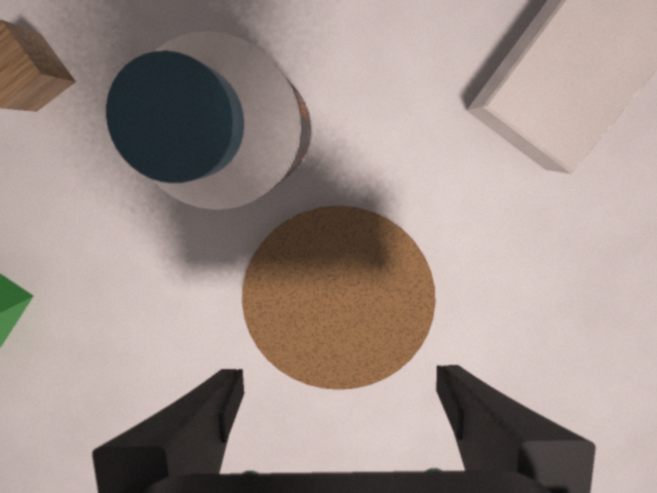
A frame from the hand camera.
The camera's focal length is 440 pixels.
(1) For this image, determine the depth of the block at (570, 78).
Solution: 18.2 cm.
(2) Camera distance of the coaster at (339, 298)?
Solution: 23.2 cm.
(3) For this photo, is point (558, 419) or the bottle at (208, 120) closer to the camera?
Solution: The bottle at (208, 120).
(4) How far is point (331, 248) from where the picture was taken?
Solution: 22.5 cm.
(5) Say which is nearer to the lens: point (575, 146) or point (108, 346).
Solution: Point (575, 146).
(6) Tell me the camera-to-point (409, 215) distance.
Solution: 22.5 cm.
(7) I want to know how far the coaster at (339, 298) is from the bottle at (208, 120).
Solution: 14.4 cm.
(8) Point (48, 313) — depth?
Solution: 24.2 cm.
